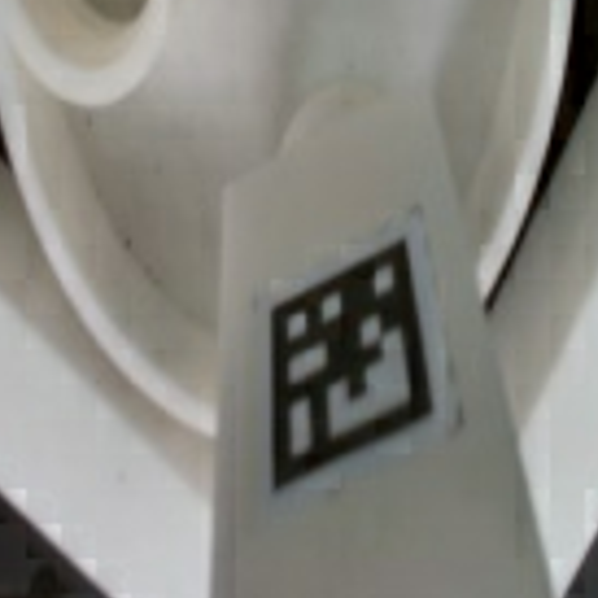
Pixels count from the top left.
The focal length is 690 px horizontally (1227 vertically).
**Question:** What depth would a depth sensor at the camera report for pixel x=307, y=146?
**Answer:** 11.2 cm

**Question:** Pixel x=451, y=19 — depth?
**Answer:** 13.9 cm

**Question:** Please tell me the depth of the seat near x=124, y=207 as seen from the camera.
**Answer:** 14.3 cm

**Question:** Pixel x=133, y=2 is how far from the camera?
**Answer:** 13.9 cm

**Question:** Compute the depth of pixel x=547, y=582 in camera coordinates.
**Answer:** 6.3 cm

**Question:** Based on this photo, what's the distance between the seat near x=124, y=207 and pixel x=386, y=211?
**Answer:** 6.7 cm

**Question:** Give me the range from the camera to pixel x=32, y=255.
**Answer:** 14.1 cm

